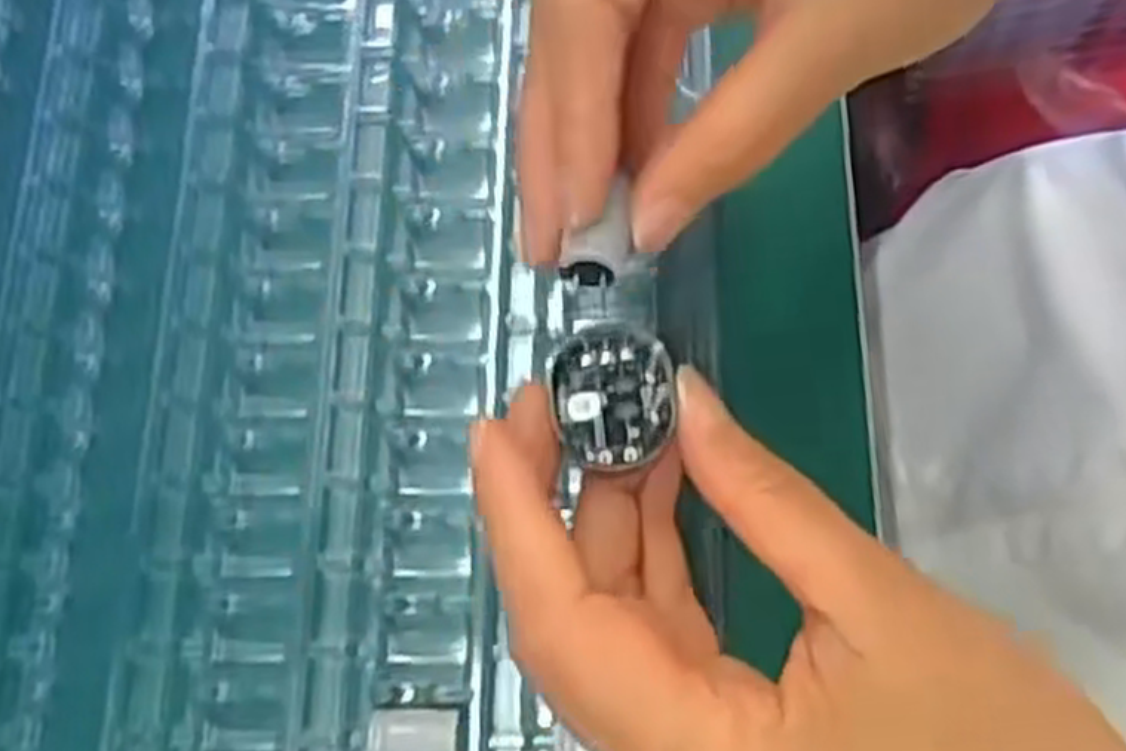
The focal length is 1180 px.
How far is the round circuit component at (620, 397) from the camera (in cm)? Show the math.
Edge pixels: (612, 322), (612, 472)
Physical size ≈ 3.0 cm
Size in pixels = 472 - 322 = 150 px
Distance from the camera = focal length × physical size / size in pixels = 1180 × 3.0 / 150 = 23.6 cm
